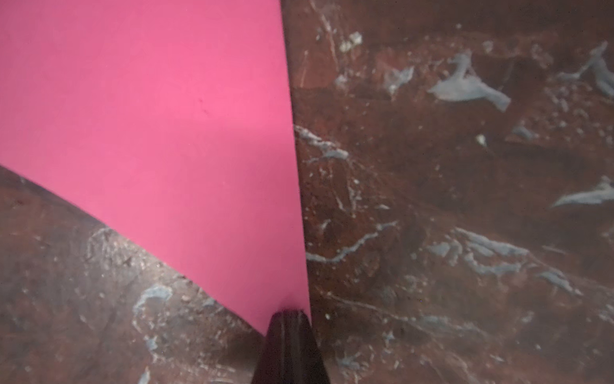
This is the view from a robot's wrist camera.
Q: How far from the camera would you say the spot at pixel (372,2) is? Reply in plain English.
A: The z-distance from the camera to the spot at pixel (372,2) is 78 millimetres.
Q: For the log: distance between the spot at pixel (110,44) and the spot at pixel (579,4)? Reply in plain English.
A: The vector from the spot at pixel (110,44) to the spot at pixel (579,4) has a length of 143 millimetres.
Q: Depth reading at the spot at pixel (89,171)? Reply in plain English.
A: In camera coordinates, the spot at pixel (89,171) has a depth of 81 millimetres.
Q: What is the depth value of the spot at pixel (579,4)? Reply in plain English.
A: The estimated depth of the spot at pixel (579,4) from the camera is 84 millimetres.
Q: Along the viewing direction, how far away is the spot at pixel (110,44)? Reply in plain English.
A: Looking through the camera, the spot at pixel (110,44) is about 73 millimetres away.
Q: What's the 3D distance the spot at pixel (89,171) to the spot at pixel (213,154)? Reply in plain English.
A: From the spot at pixel (89,171) to the spot at pixel (213,154) it is 41 millimetres.
Q: Find the distance between the spot at pixel (372,2) and the spot at pixel (503,138). Reply in plain English.
A: distance from the spot at pixel (372,2) to the spot at pixel (503,138) is roughly 59 millimetres
Q: what is distance of the spot at pixel (503,138) to the camera
Reply in plain English.
A: The spot at pixel (503,138) is at a depth of 92 millimetres.
